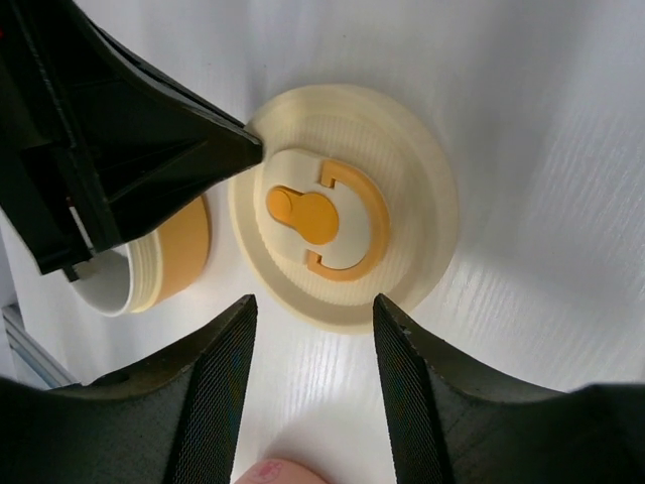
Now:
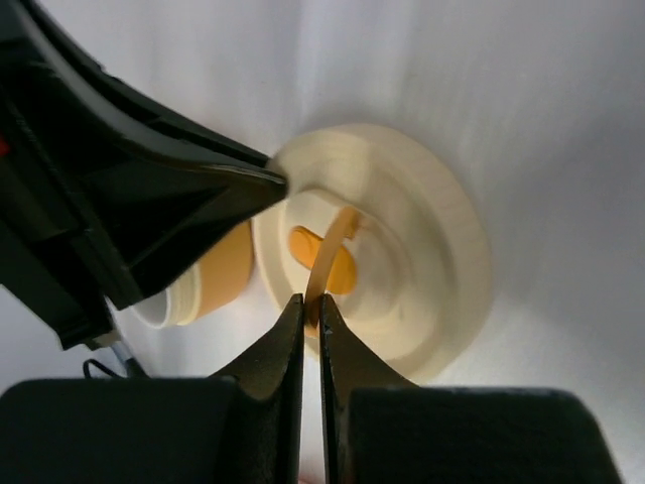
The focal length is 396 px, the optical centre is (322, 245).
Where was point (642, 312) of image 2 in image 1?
[537, 193]
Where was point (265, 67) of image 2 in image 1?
[209, 49]
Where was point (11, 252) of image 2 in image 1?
[5, 168]
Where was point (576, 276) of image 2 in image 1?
[489, 177]
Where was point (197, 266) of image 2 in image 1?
[155, 242]
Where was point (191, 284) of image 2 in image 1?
[153, 261]
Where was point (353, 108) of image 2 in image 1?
[294, 73]
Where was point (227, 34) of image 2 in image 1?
[169, 25]
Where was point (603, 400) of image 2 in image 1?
[522, 277]
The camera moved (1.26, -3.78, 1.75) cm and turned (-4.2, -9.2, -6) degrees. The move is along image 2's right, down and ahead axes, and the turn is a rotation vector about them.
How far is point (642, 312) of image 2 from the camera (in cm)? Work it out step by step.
Match in image 1: (537, 193)
Lens distortion: small
Without the rotation = (537, 193) rotated by (4.2, 9.2, 6) degrees = (638, 185)
Parallax in y = 185 − 312 = -127 px
Pixels from centre = 185 − 245 = -60 px
Depth = (focal length × move down − pixels from centre × move ahead) ÷ parallax = (396 × (-3.78) − (-60) × 1.75) ÷ (-127) = (-1496.88 − (-105)) ÷ (-127) = -1391.88 ÷ (-127) = 11.0 cm
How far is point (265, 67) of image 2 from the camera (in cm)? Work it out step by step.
Match in image 1: (209, 49)
Lens distortion: small
Without the rotation = (209, 49) rotated by (4.2, 9.2, 6) degrees = (295, 10)
Parallax in y = 10 − 67 = -57 px
Pixels from centre = 10 − 245 = -235 px
Depth = (focal length × move down − pixels from centre × move ahead) ÷ parallax = (396 × (-3.78) − (-235) × 1.75) ÷ (-57) = (-1496.88 − (-411.25)) ÷ (-57) = -1085.63 ÷ (-57) = 19.0 cm
